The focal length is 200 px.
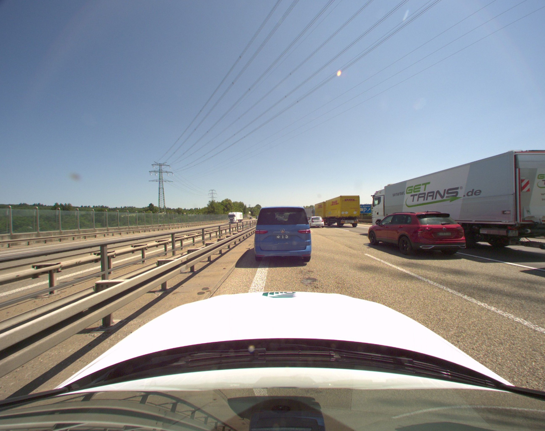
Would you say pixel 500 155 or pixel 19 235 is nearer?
pixel 500 155

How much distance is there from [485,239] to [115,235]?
38.3 meters

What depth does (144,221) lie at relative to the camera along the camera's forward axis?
36.3 meters

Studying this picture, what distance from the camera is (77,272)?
6533mm

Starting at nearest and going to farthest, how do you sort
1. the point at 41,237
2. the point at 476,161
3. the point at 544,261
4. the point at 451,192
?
1. the point at 544,261
2. the point at 476,161
3. the point at 451,192
4. the point at 41,237

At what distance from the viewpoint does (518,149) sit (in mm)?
7061

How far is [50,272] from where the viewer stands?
4111mm

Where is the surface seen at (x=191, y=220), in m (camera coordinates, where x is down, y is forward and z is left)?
(1.57, 56.26, 23.32)

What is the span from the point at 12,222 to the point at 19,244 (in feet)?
6.79

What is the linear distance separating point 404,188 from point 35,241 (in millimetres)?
32571

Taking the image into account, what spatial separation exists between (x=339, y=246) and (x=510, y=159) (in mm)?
6678

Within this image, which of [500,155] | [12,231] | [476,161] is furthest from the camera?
[12,231]

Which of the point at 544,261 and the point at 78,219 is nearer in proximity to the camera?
the point at 544,261

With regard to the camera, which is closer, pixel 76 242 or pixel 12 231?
pixel 12 231

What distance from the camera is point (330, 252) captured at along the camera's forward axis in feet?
27.8

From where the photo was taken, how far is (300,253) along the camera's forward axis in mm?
6267

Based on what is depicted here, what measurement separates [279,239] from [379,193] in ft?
42.2

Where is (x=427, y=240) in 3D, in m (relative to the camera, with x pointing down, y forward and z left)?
(0.89, 6.97, -5.17)

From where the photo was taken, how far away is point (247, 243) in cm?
1106

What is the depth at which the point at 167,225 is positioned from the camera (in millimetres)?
43748

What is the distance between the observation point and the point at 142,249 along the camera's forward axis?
22.0 feet

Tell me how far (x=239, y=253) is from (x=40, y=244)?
79.0 ft

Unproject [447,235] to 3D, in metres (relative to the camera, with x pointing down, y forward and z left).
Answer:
(0.72, 6.95, -5.85)
